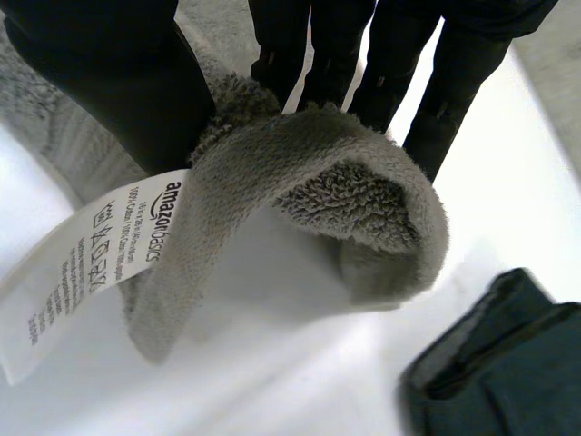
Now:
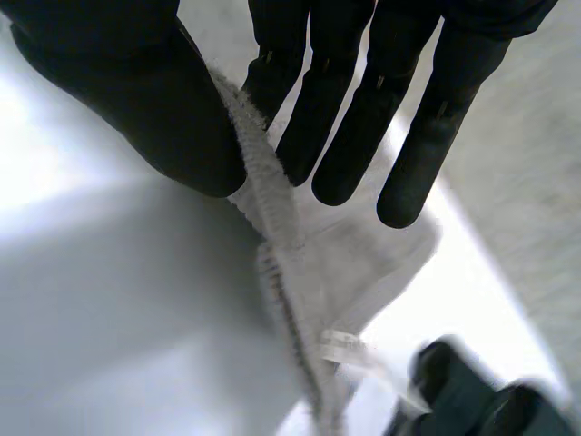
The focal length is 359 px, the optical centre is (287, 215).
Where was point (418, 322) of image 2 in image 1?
[507, 256]
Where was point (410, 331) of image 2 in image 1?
[499, 261]
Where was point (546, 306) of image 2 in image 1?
out of view
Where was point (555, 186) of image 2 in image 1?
out of view
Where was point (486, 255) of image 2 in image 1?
out of view
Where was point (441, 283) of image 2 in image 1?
[538, 231]
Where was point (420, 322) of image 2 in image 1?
[509, 256]
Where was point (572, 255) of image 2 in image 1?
out of view
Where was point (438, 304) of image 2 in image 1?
[529, 246]
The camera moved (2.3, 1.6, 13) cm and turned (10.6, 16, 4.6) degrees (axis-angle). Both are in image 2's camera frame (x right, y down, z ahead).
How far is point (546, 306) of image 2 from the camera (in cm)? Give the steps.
Match in image 1: out of view, so can't triangulate
Depth ≈ 49.9 cm
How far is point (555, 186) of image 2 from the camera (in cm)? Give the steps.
Match in image 1: out of view, so can't triangulate
Depth ≈ 46.3 cm
